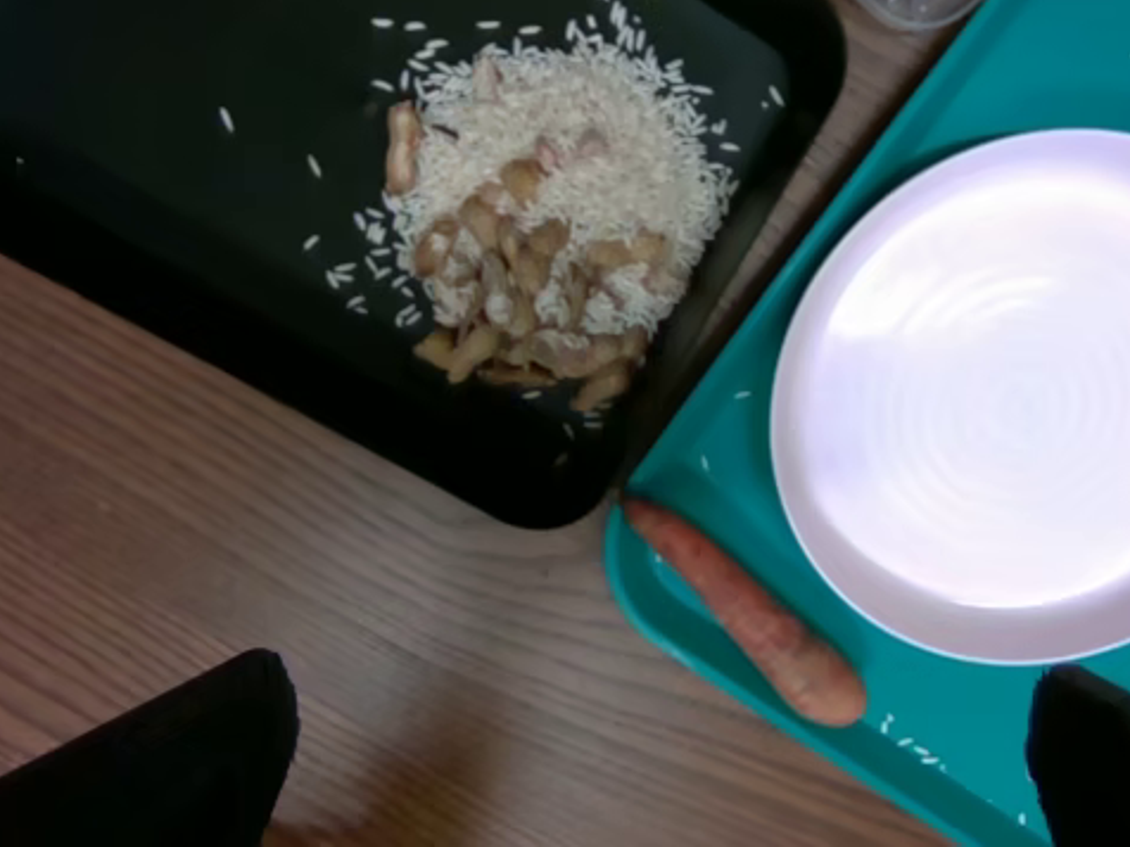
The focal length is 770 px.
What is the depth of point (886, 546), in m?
0.286
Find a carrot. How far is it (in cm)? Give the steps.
Position in the image: (748, 639)
Edge pixels: (631, 497), (855, 720)
Span in the image = sqrt((855 - 631)^2 + (720 - 497)^2) = 316 px
True span: about 11.8 cm
Depth = focal length * true span / span in the image = 770 * 11.8 / 316 = 28.8 cm
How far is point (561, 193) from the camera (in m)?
0.248
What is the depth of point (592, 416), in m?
0.283
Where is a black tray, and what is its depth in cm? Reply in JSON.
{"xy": [117, 136], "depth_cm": 26.0}
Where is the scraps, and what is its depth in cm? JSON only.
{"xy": [535, 219], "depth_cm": 25.1}
